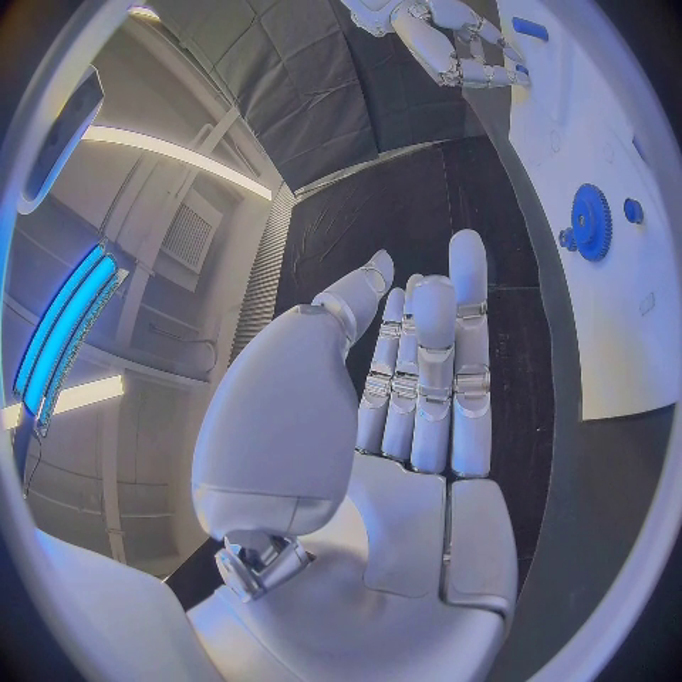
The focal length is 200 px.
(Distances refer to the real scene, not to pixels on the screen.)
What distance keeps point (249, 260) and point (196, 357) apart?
1033 mm

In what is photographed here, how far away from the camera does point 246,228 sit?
1.865 meters

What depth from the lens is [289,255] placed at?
49.14 inches

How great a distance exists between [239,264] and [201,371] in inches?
39.15

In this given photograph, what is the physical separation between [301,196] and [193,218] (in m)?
1.314

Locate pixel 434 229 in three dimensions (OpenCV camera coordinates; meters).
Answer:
(0.420, -0.427, 0.786)

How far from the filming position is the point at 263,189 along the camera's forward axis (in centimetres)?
169.8

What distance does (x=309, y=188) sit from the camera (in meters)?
1.332

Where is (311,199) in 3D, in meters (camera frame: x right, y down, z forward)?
(-0.247, -0.868, 1.287)

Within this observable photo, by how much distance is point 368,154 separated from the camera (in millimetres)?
1039

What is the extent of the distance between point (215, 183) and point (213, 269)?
87.2cm

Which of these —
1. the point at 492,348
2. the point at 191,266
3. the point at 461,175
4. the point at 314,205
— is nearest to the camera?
the point at 492,348

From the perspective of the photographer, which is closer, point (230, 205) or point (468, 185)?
point (468, 185)

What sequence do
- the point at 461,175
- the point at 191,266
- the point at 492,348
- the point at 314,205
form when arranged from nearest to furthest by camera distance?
the point at 492,348 → the point at 461,175 → the point at 314,205 → the point at 191,266

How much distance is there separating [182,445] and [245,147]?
3.046 meters

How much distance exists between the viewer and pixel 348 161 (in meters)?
1.097

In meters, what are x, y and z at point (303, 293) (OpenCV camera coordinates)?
(-0.240, -0.232, 1.086)

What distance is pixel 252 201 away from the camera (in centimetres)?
197.2

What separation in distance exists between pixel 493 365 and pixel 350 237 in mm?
858

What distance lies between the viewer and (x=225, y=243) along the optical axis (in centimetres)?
192.5

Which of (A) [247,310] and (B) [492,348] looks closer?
(B) [492,348]

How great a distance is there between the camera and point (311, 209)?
1249mm

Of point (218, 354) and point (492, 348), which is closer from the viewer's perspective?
point (492, 348)
